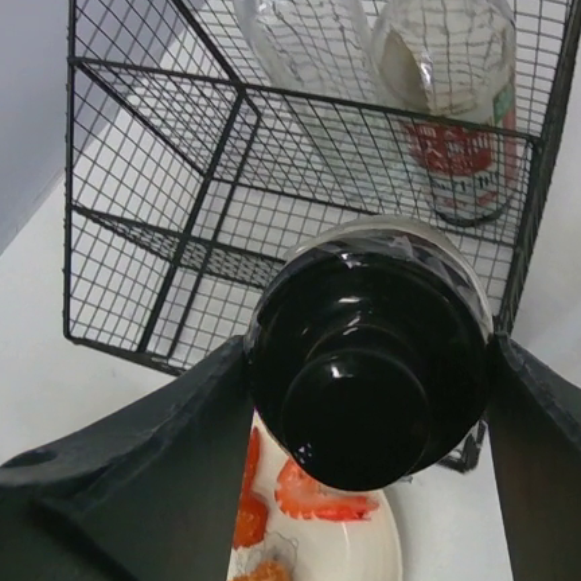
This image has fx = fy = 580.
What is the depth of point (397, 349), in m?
0.119
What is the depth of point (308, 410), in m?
0.114
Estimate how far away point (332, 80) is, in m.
0.274
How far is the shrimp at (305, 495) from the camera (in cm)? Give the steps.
True size: about 6.1 cm
Endpoints: (278, 482), (355, 520)
Size in pixels = sqrt((355 - 278)^2 + (520 - 482)^2) = 86 px
Distance = focal length * true size / size in pixels = 580 * 6.1 / 86 = 41.1 cm
